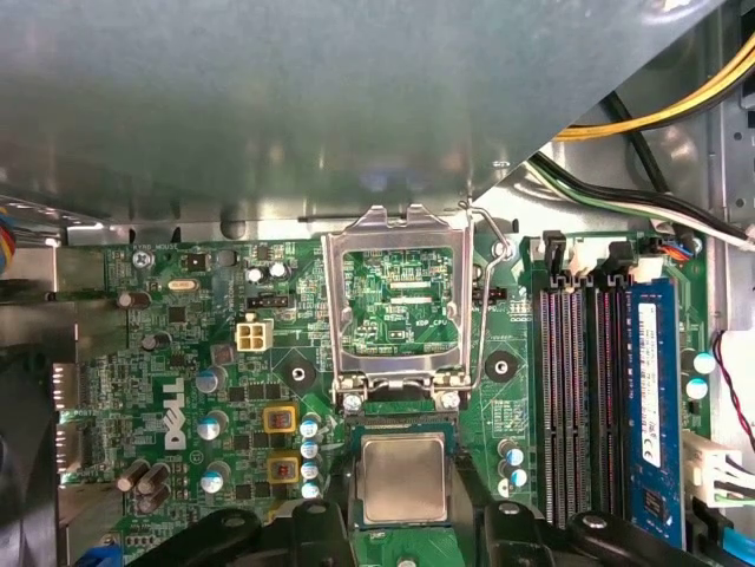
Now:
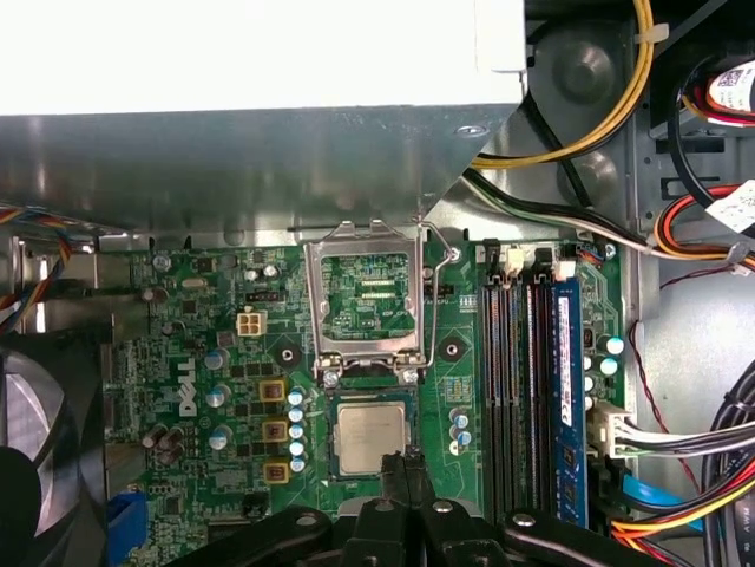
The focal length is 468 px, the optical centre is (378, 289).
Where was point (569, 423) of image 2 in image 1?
[655, 462]
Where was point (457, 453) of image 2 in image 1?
[507, 494]
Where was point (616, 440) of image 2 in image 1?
[715, 483]
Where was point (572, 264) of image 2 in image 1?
[659, 261]
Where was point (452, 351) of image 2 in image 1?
[501, 369]
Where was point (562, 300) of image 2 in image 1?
[644, 307]
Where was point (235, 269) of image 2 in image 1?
[234, 268]
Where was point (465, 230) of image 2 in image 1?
[514, 222]
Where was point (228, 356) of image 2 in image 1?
[225, 375]
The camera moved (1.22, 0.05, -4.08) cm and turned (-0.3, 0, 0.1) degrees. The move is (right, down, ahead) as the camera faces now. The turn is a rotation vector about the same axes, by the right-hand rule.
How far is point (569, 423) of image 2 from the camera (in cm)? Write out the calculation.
In image 1: (655, 462)
Lens distortion: small
With the camera's turn undone = (655, 462) rotated by (0.3, 0, -0.1) degrees = (655, 459)
Parallax in x = 655 - 569 = 86 px
Pixels from centre = 655 - 378 = 277 px
Depth = (focal length * move right - pixels from centre * move ahead) / parallax = (468 * 1.22 - 277 * (-4.08)) / 86 = (570.96 - (-1130.16)) / 86 = 1701.12 / 86 = 19.8 cm
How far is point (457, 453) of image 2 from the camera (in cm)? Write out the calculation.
In image 1: (507, 494)
Lens distortion: small
With the camera's turn undone = (507, 494) rotated by (0.3, 0, -0.1) degrees = (507, 491)
Parallax in x = 507 - 457 = 50 px
Pixels from centre = 507 - 378 = 129 px
Depth = (focal length * move right - pixels from centre * move ahead) / parallax = (468 * 1.22 - 129 * (-4.08)) / 50 = (570.96 - (-526.32)) / 50 = 1097.28 / 50 = 21.9 cm
